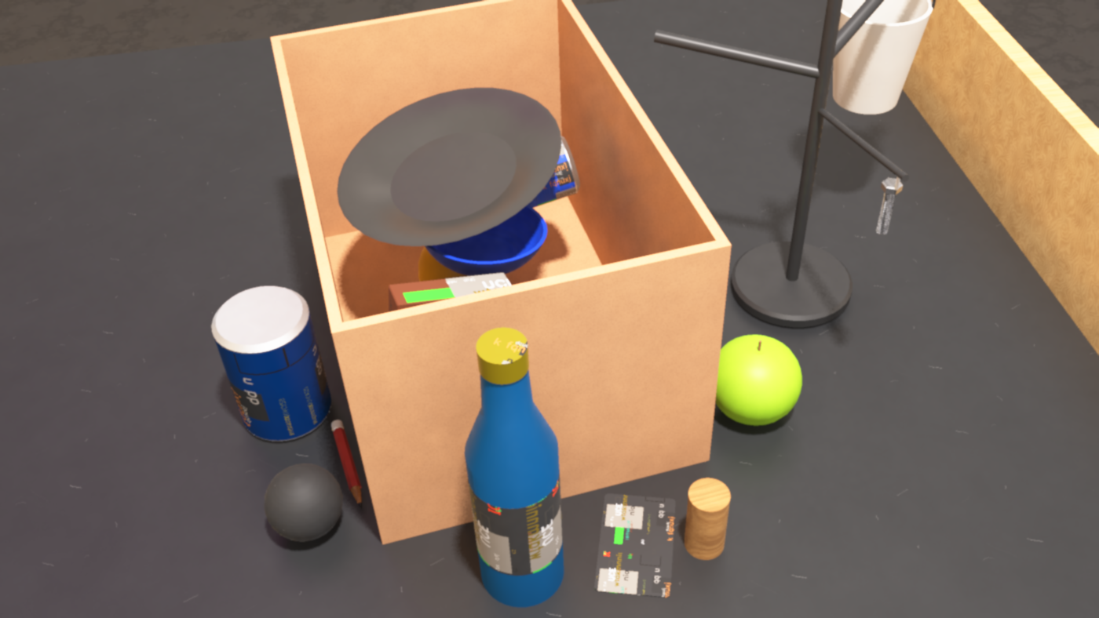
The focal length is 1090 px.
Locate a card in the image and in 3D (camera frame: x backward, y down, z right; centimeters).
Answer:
[636, 546], at (-79.8, 17.4, 6.4)

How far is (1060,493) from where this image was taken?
0.820 metres

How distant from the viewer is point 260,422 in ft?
2.841

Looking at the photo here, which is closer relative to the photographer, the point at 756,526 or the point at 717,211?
the point at 756,526

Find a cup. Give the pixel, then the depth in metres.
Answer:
[878,55], 0.921 metres

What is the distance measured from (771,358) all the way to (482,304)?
27.3 cm

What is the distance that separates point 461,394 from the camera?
2.380ft

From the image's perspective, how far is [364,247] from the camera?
1.058 m

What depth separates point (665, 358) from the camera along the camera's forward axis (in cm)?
75.9

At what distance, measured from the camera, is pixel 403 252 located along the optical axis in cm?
104.9

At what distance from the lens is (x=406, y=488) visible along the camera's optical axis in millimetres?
773

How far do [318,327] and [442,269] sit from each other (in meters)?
0.139

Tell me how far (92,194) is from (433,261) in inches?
17.40

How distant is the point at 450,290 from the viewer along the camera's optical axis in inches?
31.49

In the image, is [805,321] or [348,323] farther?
[805,321]

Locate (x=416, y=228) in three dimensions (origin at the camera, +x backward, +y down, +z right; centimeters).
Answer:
(-84.6, -6.3, -10.4)

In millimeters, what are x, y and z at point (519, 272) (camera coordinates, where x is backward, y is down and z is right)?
(-1022, -34, -28)

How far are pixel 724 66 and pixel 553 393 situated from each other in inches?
26.32

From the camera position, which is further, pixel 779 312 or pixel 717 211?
pixel 717 211
